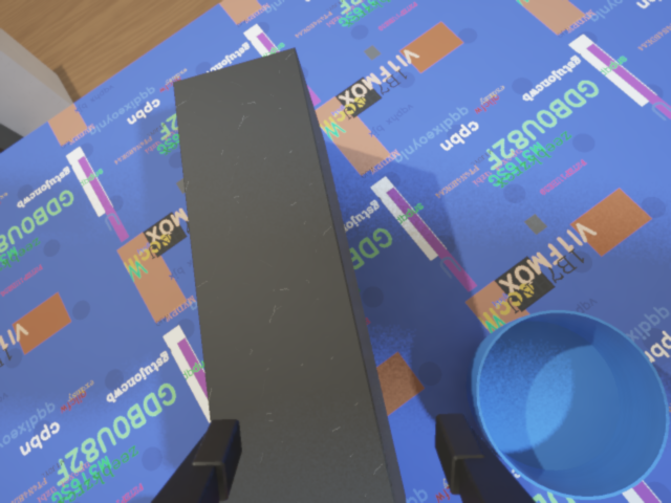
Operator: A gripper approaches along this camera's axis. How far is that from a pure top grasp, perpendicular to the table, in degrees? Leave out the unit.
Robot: 17
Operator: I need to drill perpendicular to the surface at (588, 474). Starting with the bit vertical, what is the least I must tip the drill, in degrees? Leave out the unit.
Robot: 86
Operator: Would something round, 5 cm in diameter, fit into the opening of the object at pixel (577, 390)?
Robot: yes
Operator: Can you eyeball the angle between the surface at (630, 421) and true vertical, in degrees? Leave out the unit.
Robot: 4
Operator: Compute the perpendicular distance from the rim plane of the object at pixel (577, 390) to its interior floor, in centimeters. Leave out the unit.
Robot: 4
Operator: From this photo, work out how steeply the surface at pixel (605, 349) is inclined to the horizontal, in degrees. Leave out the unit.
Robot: 86
